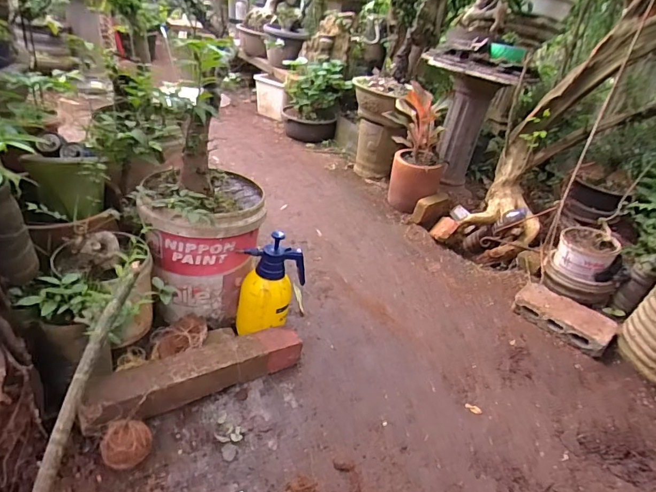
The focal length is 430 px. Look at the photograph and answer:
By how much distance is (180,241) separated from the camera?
986 millimetres

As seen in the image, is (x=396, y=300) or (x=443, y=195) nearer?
(x=396, y=300)

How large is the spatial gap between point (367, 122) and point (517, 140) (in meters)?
0.661

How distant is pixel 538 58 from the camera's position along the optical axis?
2.412 m

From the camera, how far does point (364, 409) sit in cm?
101.3

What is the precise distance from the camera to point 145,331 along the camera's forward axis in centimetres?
97.6

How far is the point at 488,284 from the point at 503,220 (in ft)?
0.950

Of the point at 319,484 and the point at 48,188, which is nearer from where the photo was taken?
the point at 319,484

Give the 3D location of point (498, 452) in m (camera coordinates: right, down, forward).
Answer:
(0.389, 0.471, 0.957)

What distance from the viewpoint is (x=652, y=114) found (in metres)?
1.345

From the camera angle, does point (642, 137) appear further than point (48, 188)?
Yes

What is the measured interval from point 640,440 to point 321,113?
1.905 metres

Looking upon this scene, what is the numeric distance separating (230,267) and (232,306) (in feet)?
0.443

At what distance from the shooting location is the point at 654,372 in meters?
1.134

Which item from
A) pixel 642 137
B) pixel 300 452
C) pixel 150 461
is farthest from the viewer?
pixel 642 137

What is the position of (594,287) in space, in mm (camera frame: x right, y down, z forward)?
(859, 133, 1351)

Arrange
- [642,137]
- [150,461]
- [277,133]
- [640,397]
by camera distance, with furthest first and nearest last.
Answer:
[277,133]
[642,137]
[640,397]
[150,461]

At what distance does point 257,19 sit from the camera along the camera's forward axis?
8.180 ft

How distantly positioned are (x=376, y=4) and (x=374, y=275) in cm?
138.2

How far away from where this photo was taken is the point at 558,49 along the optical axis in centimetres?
226.3

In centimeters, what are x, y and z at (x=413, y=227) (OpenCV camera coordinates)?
(35.5, -7.8, 176.1)

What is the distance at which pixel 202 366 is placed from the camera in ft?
3.042

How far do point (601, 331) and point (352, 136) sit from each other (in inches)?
58.67
